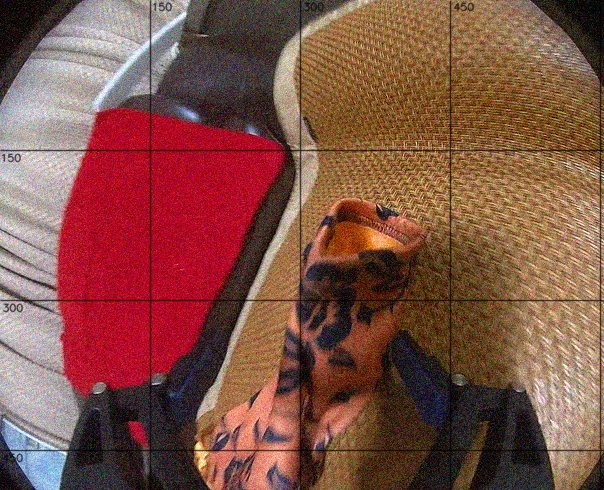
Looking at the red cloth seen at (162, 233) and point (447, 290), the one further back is the red cloth seen at (162, 233).
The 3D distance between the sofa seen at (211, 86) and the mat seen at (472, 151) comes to 51.9 cm.
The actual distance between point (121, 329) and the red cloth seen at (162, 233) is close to 22.1 cm.
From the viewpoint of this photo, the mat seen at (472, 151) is 12.5 cm away.
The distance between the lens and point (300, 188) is 32.1 cm.
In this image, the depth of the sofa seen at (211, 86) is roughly 37.6 cm.
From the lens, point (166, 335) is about 37.2 cm away.
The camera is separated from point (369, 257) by 8.0 cm.
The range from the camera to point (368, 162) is 21.4 cm.
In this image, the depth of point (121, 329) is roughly 34.6 cm.
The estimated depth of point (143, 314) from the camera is 36.1 cm.
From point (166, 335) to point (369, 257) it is 43.3 cm.
